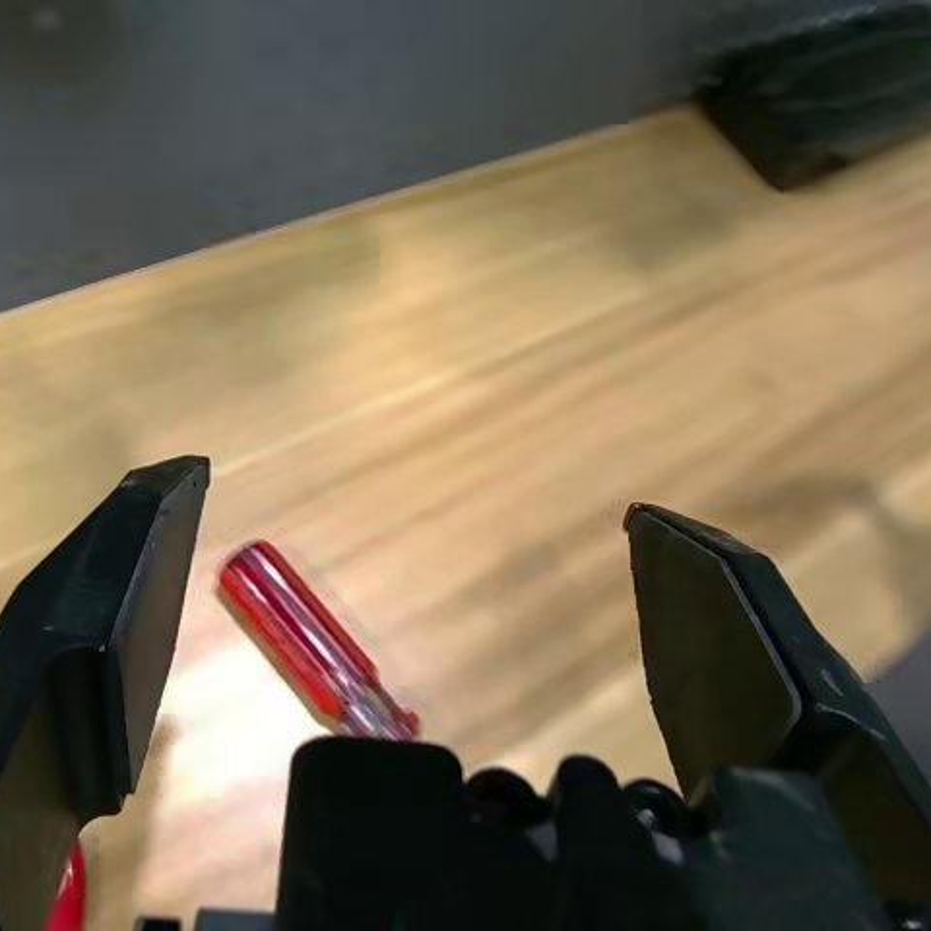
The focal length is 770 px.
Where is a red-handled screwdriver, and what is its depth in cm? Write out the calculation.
Position in the image: (322, 660)
Opposite edges: (288, 677), (344, 629)
Size in pixels = √((344 − 288)² + (677 − 629)²) = 74 px
Actual size ≈ 2.4 cm
Depth = focal length × actual size ÷ size in pixels = 770 × 2.4 ÷ 74 = 25.0 cm
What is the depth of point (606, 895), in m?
0.05
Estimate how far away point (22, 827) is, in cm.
6.9
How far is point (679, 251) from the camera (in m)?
0.38
